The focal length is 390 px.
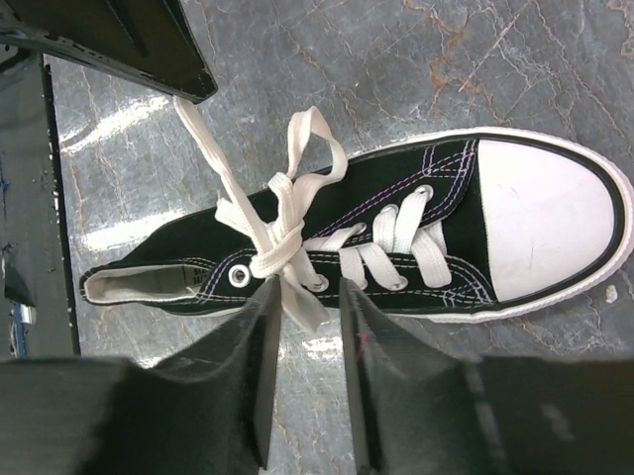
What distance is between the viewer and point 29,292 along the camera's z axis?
0.322m

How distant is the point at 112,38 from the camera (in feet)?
0.499

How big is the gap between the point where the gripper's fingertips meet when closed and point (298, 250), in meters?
0.020

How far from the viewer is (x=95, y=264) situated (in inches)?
11.76

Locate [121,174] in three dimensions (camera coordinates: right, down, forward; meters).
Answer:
(-0.147, -0.048, 0.291)

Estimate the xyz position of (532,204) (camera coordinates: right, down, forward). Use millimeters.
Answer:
(85, -13, 150)

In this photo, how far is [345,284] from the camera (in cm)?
14.3

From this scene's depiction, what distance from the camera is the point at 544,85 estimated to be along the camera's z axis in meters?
0.190

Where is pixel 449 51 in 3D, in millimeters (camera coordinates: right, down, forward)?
(72, -100, 207)

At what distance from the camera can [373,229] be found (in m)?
0.165

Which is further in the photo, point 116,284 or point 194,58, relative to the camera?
point 116,284

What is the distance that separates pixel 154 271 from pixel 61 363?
18.3 centimetres

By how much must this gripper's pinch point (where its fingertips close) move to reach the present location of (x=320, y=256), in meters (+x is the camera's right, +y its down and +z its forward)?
(0.004, -0.013, 0.013)

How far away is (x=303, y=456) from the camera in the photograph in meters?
0.231

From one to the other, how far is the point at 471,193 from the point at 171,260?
0.153 m

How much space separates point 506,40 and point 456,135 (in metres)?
0.066

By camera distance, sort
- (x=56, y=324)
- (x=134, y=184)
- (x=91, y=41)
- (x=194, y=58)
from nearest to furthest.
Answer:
(x=91, y=41) < (x=194, y=58) < (x=134, y=184) < (x=56, y=324)

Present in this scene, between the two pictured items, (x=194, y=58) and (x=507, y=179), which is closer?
(x=507, y=179)

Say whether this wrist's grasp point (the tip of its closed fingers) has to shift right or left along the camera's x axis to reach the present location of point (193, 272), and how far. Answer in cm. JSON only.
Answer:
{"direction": "left", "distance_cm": 6.3}

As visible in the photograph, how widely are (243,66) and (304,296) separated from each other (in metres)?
0.172

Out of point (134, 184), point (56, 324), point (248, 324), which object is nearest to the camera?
point (248, 324)

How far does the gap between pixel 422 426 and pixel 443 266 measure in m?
0.108

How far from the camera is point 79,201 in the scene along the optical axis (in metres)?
0.307

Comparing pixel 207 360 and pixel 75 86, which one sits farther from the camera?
pixel 75 86

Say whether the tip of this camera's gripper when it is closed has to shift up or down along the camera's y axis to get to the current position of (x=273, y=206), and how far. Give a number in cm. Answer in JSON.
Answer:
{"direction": "up", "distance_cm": 3.7}

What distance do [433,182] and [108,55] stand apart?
0.470 ft

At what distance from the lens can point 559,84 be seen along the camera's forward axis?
7.37 inches
